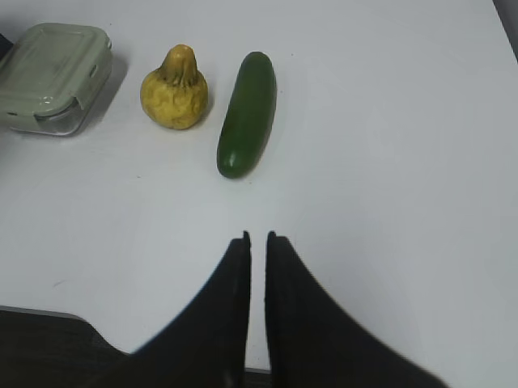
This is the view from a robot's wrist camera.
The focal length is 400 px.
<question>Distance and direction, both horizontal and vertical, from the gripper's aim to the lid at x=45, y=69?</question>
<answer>21.4 cm to the left, 0.5 cm up</answer>
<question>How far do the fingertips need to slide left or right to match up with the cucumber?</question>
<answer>0.5 cm to the left</answer>
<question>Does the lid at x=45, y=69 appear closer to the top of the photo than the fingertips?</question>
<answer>yes</answer>
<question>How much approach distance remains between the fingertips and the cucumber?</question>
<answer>28.9 cm</answer>
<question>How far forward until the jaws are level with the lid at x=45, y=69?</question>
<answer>33.5 cm</answer>
